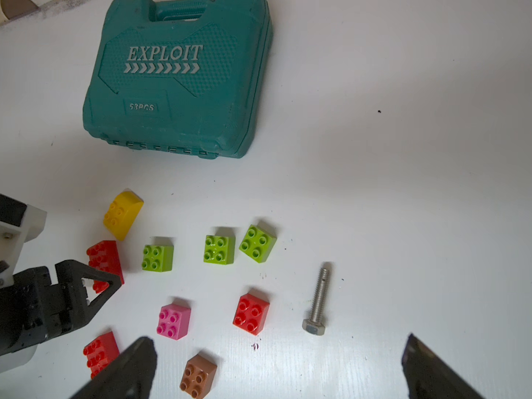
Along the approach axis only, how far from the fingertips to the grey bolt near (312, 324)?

approx. 4.8 inches

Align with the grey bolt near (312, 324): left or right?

right

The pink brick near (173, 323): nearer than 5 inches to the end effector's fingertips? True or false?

false

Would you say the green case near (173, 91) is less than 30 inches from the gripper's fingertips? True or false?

true

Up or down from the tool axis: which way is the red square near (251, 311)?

down

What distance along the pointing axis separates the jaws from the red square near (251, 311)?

approx. 5.5 inches

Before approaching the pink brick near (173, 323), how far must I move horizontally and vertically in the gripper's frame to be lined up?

5.2 inches to the left, 6.3 inches down

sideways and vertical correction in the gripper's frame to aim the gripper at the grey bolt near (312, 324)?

1.4 inches to the right, 4.9 inches down

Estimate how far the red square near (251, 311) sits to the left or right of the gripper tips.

1.2 inches to the left

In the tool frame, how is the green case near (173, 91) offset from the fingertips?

5.2 inches to the left, 3.1 inches up, 10.7 inches forward

